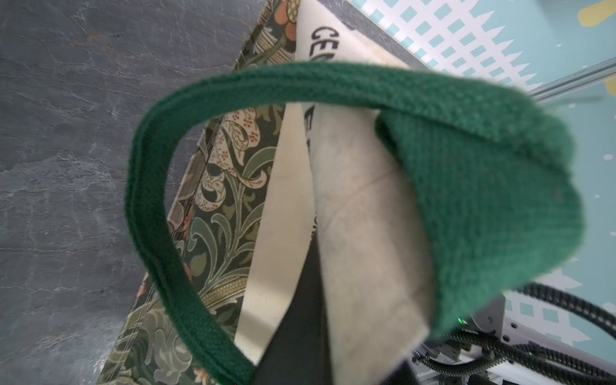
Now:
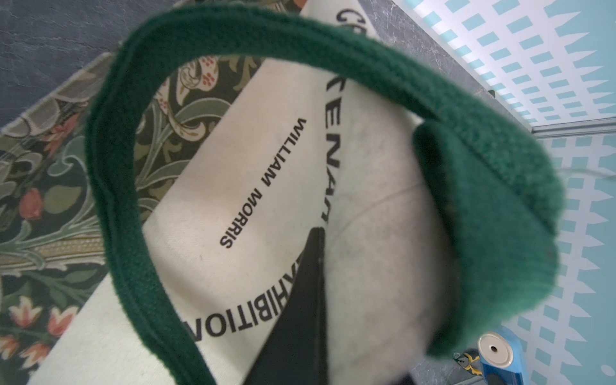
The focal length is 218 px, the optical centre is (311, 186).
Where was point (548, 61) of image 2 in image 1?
[473, 42]
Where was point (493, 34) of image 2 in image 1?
[426, 22]
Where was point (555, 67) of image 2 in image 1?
[480, 47]
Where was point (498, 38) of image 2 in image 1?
[430, 26]
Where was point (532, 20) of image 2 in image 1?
[450, 8]
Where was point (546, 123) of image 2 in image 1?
hidden
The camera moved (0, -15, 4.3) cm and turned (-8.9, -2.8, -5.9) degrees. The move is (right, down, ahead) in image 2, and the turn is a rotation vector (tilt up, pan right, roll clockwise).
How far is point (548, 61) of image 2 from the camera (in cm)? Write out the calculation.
In image 1: (473, 42)
Lens distortion: small, but non-square pixels can throw off triangulation
Depth ≈ 44.9 cm
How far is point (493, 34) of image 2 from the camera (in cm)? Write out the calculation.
In image 1: (426, 22)
Lens distortion: small, but non-square pixels can throw off triangulation
Depth ≈ 41.3 cm
